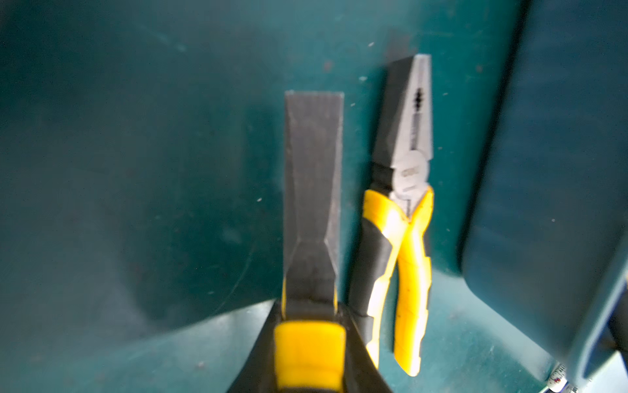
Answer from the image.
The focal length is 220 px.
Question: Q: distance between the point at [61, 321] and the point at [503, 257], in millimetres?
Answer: 196 mm

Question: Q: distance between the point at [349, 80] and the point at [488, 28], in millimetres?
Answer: 84 mm

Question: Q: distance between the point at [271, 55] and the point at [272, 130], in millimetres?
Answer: 23 mm

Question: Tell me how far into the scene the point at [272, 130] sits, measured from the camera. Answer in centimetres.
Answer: It's 8.2 cm away.

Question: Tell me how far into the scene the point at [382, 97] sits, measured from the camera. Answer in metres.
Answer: 0.098 m or so.

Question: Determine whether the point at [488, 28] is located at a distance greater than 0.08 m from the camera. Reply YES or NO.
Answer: YES.

